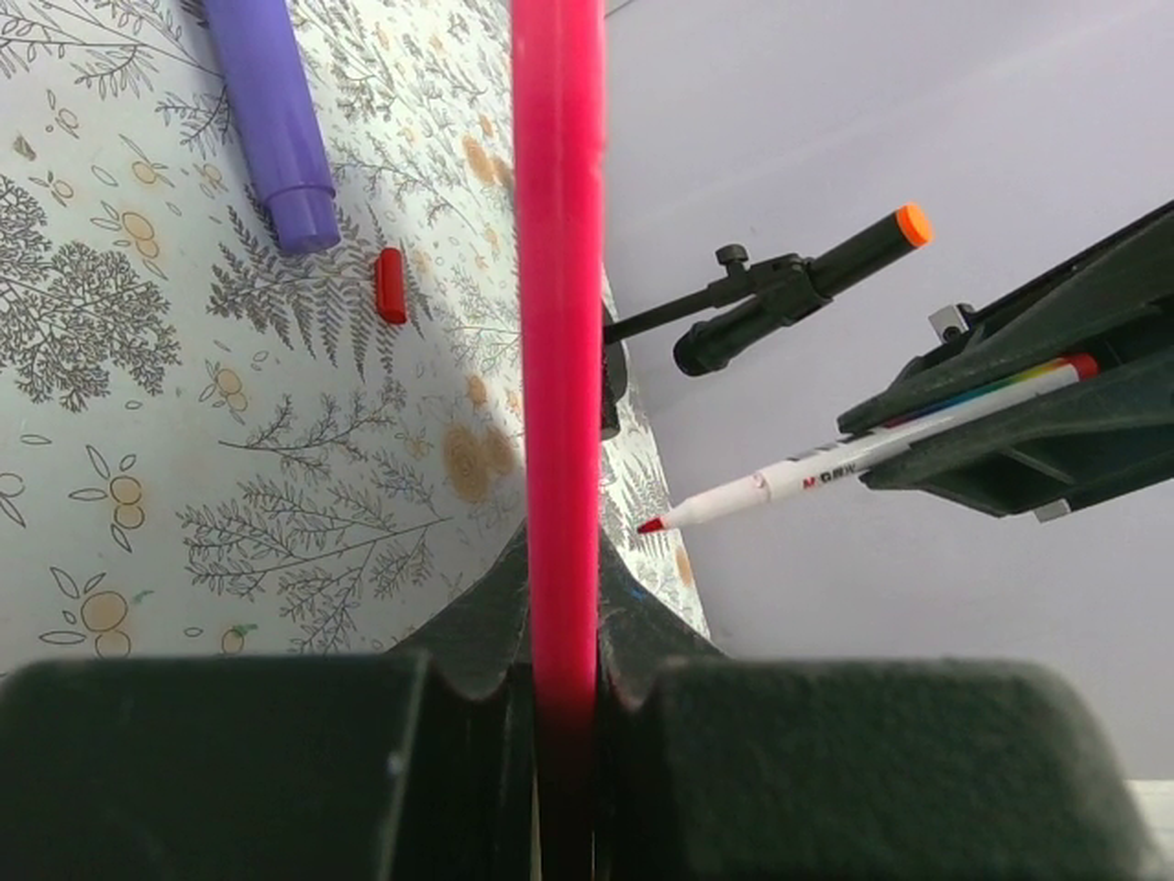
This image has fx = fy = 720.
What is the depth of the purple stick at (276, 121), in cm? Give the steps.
Physical span: about 3.0 cm
Opposite edges: (241, 131), (312, 112)
Span in the image = sqrt((312 - 241)^2 + (131 - 112)^2) = 73 px
Distance = focal length * physical span / span in the image = 720 * 3.0 / 73 = 29.6 cm
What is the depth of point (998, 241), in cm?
66.2
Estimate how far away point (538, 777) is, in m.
0.08
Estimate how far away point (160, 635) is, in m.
0.21
